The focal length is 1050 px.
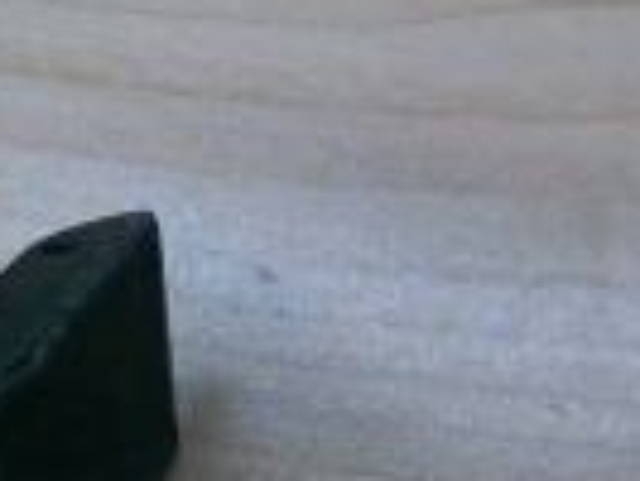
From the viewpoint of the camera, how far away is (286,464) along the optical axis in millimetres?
102

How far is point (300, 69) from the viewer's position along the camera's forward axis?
125 millimetres

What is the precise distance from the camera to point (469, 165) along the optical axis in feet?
0.382

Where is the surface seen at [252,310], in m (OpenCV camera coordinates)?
(-0.007, 0.007, 0.111)

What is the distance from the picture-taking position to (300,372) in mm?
107

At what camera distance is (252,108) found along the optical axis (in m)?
0.123

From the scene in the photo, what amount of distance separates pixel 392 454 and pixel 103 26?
64mm

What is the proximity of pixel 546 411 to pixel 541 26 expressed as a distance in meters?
0.049

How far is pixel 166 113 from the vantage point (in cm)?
12.4

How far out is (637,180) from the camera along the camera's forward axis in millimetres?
113

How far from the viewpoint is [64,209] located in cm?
11.9

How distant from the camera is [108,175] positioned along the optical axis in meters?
0.121

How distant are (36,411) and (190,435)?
0.036 meters

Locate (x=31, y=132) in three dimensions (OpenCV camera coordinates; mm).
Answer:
(-32, -12, 125)

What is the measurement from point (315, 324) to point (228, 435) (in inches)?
0.56

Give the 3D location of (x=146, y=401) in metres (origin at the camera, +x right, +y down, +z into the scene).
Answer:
(-0.014, 0.013, 0.088)
